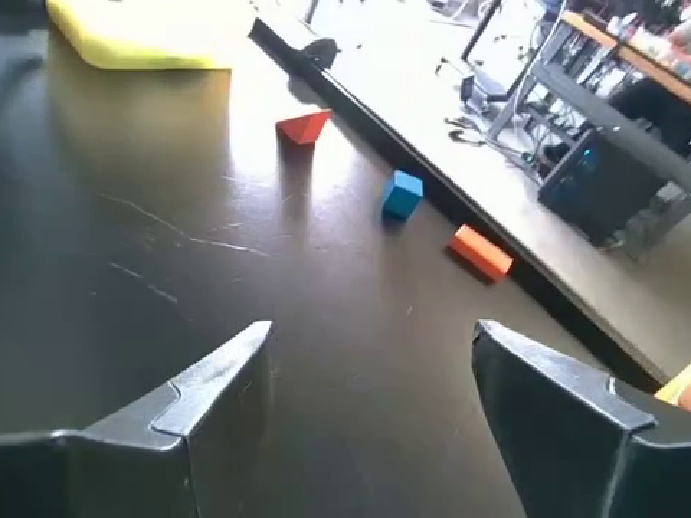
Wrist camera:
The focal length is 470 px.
Q1. Which lies at a shorter distance from the camera: the red block seen at (301, 127) or the point at (303, 98)? Use a full sentence.
A1. When the red block seen at (301, 127) and the point at (303, 98) are compared by distance to the camera, the closer is the red block seen at (301, 127).

Q2. For the log: distance between the orange-red block seen at (481, 251) and the blue block seen at (402, 194)? Give it in cm. A rough figure will do. Use a full sentence.
A2. Measured point to point, the orange-red block seen at (481, 251) and the blue block seen at (402, 194) are 9cm apart.

Q3. If you stretched a string from the point at (55, 312) straight to the red block seen at (301, 127), how long would it be? Give it in cm. A rough figure will do. Use a full sentence.
A3. The segment joining the point at (55, 312) and the red block seen at (301, 127) has a length of 30cm.

Q4. Which is the more distant of the point at (540, 268) and the point at (648, 56)? Use a full sentence.
A4. Looking at the point at (540, 268) and the point at (648, 56), the one further back is the point at (648, 56).

Q5. Find the depth of the blue block seen at (402, 194). Give it in cm. A rough figure will do. Use a full sentence.
A5. Along the camera's viewing axis, the blue block seen at (402, 194) is 46cm out.

Q6. does the camera sit more than 100cm from the orange-red block seen at (481, 251)
A6. no

